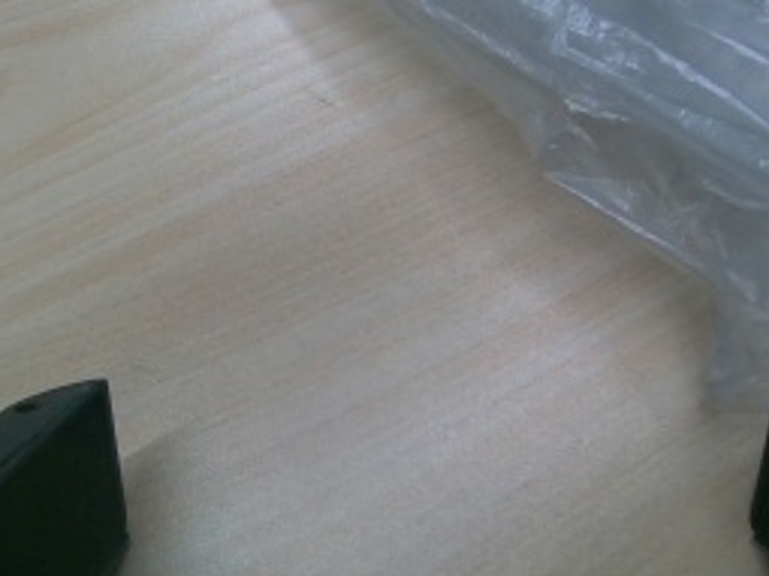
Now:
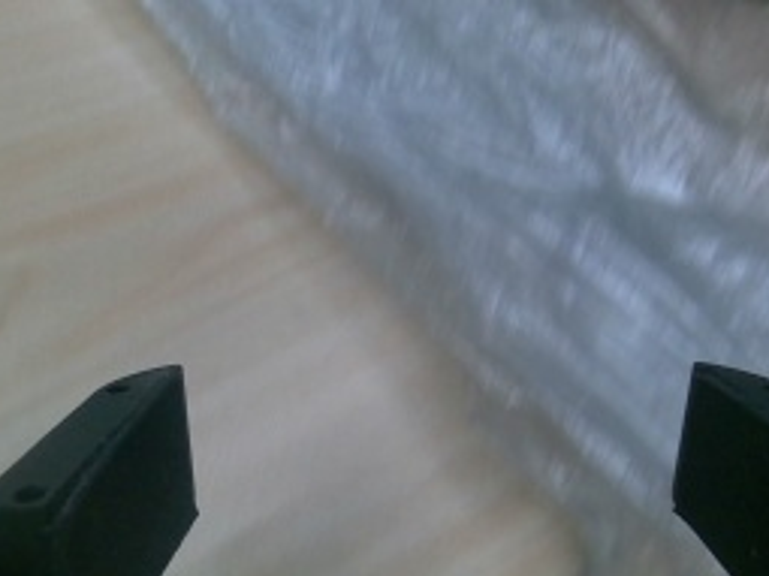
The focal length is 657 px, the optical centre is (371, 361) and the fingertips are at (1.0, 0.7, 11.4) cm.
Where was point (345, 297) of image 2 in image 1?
[374, 84]
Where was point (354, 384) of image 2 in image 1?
[387, 171]
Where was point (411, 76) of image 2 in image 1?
out of view
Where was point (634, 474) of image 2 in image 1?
out of view
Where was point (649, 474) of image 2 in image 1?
out of view
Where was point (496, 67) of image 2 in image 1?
out of view
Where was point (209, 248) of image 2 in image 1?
[213, 45]
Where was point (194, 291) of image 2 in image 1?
[194, 87]
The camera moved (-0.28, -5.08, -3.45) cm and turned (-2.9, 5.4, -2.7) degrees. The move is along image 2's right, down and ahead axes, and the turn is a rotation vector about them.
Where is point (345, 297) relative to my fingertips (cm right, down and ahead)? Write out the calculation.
Same point in image 1: (374, 84)
Lens distortion: small
With the camera's turn undone = (374, 84) rotated by (2.9, -5.4, 2.7) degrees = (326, 42)
Parallax in y = 42 − 297 = -255 px
Pixels from centre = 42 − 361 = -319 px
Depth = (focal length × move down − pixels from centre × move ahead) ÷ parallax = (657 × (-5.08) − (-319) × (-3.45)) ÷ (-255) = (-3337.56 − 1100.55) ÷ (-255) = -4438.11 ÷ (-255) = 17.4 cm
Right of the camera = (x − centre x) × depth ÷ focal length = (345 − 371) × 17.4 ÷ 657 = -0.7 cm
Down from the camera = (y − centre y) × depth ÷ focal length = (297 − 361) × 17.4 ÷ 657 = -1.7 cm
Offset = (right, down, depth) − fingertips = (-0.7, -1.7, 17.4) − (1.0, 0.7, 11.4) = (-1.7, -2.4, 6.0) cm
Would the fingertips close on that exact spot? no
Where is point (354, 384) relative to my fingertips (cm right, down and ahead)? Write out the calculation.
Same point in image 1: (387, 171)
Lens distortion: small
With the camera's turn undone = (387, 171) rotated by (2.9, -5.4, 2.7) degrees = (335, 134)
Parallax in y = 134 − 384 = -250 px
Pixels from centre = 134 − 361 = -227 px
Depth = (focal length × move down − pixels from centre × move ahead) ÷ parallax = (657 × (-5.08) − (-227) × (-3.45)) ÷ (-250) = (-3337.56 − 783.15) ÷ (-250) = -4120.71 ÷ (-250) = 16.5 cm
Right of the camera = (x − centre x) × depth ÷ focal length = (354 − 371) × 16.5 ÷ 657 = -0.4 cm
Down from the camera = (y − centre y) × depth ÷ focal length = (384 − 361) × 16.5 ÷ 657 = 0.6 cm
Offset = (right, down, depth) − fingertips = (-0.4, 0.6, 16.5) − (1.0, 0.7, 11.4) = (-1.4, -0.1, 5.1) cm
Would the fingertips close on that exact spot? no
